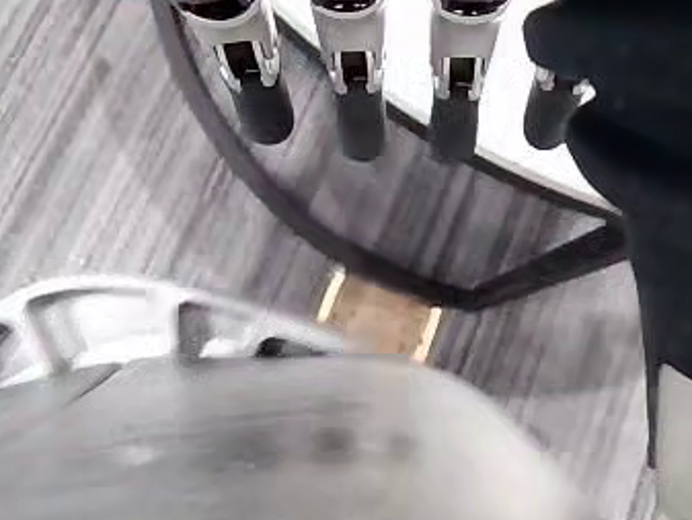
Guess how far pixel (x=596, y=375) is from the lens. 593 mm.
Guess how far pixel (x=93, y=220) is from the lens. 588 mm.
Guess how far pixel (x=116, y=249) is from the lens. 585 mm.
